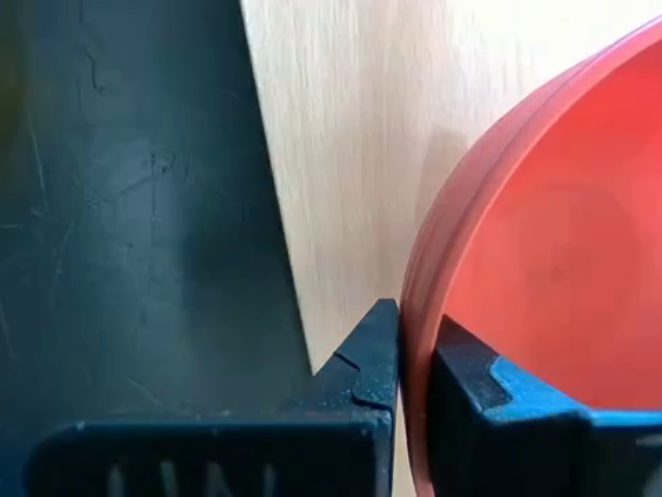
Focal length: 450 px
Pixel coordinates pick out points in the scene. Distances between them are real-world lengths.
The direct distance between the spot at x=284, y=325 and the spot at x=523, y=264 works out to 12 centimeters.
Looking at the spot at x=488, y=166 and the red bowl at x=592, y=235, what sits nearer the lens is the spot at x=488, y=166.
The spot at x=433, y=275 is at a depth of 8 centimeters.
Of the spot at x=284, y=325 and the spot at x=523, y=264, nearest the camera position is the spot at x=523, y=264.
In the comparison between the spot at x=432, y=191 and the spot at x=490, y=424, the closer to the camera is the spot at x=490, y=424.
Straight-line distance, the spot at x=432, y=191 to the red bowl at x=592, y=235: 6 centimeters.
